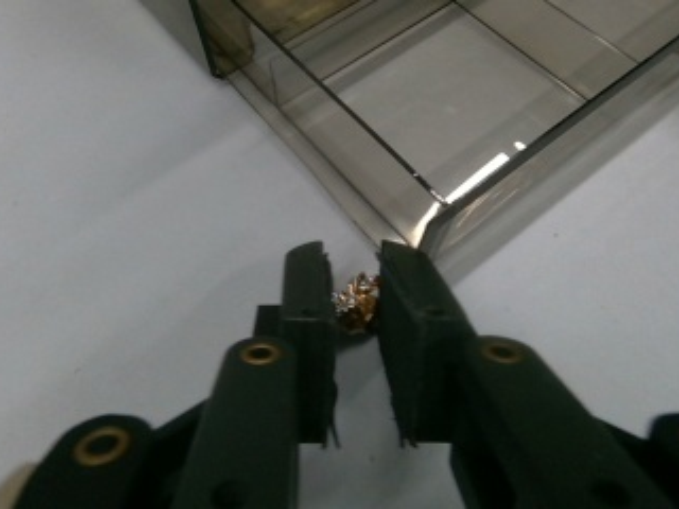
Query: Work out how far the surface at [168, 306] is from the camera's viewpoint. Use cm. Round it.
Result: From where the picture was taken, the surface at [168, 306] is about 11 centimeters away.
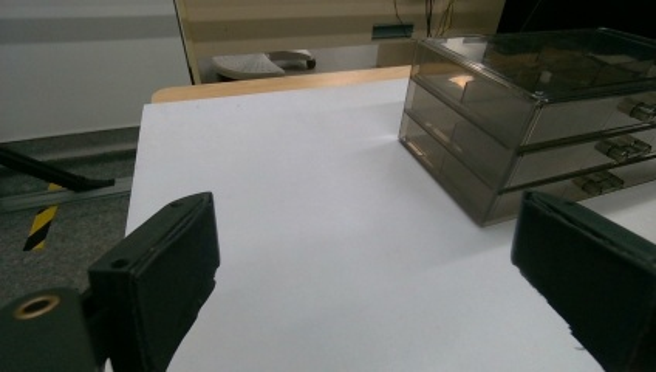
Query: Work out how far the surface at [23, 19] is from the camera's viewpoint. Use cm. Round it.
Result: From where the picture was taken, the surface at [23, 19] is about 104 centimeters away.
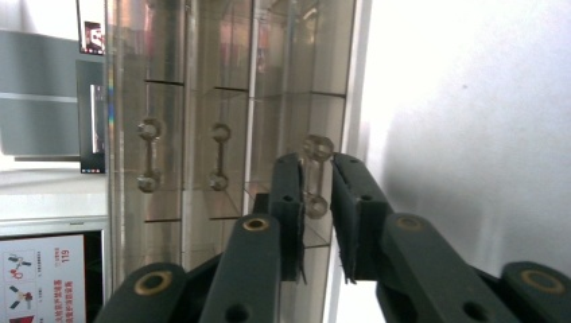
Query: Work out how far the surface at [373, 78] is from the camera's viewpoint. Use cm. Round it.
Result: From where the picture was taken, the surface at [373, 78] is about 12 centimeters away.
